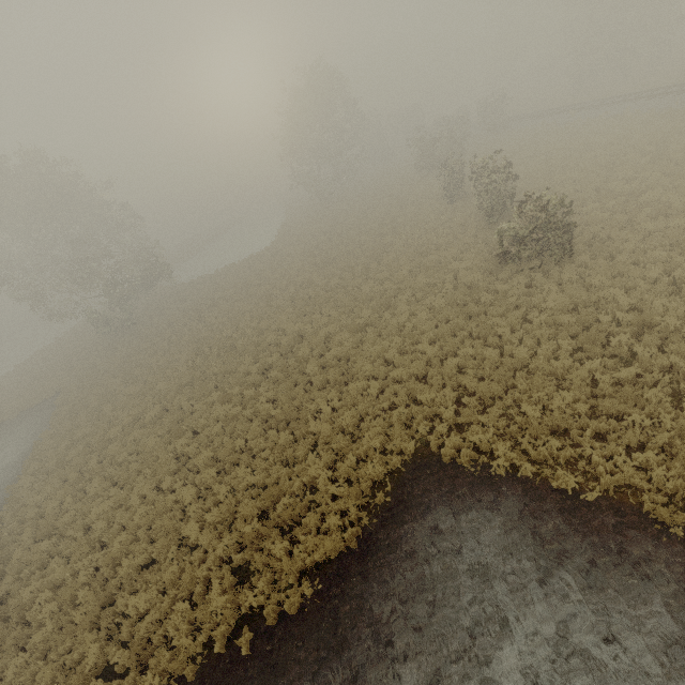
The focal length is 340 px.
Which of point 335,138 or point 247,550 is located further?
point 335,138

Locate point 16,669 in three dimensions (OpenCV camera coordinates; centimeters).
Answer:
(-904, 907, 950)

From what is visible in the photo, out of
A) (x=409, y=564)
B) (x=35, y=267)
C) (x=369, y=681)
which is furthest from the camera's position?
(x=35, y=267)

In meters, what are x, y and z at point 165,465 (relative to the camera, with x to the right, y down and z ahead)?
(-7.18, 4.96, 13.88)

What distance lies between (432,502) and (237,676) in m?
5.92

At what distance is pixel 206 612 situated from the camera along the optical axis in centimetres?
888

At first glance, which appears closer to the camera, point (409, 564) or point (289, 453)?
point (409, 564)

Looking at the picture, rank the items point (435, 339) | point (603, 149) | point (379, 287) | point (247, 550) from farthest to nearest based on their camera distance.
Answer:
point (603, 149), point (379, 287), point (435, 339), point (247, 550)

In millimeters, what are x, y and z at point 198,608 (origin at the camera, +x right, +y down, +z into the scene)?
(-3776, 6977, 8984)

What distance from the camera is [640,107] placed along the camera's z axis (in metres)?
25.7

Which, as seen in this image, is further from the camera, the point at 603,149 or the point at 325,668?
the point at 603,149

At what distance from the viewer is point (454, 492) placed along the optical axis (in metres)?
8.98

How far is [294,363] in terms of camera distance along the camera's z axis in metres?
16.5

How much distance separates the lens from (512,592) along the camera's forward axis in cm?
700

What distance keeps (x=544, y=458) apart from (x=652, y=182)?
15873mm

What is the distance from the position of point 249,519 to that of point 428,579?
5.39 m

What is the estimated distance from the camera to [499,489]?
859 cm

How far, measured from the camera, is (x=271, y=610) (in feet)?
27.0

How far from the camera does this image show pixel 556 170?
23.4 meters

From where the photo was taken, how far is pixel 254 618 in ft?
27.8
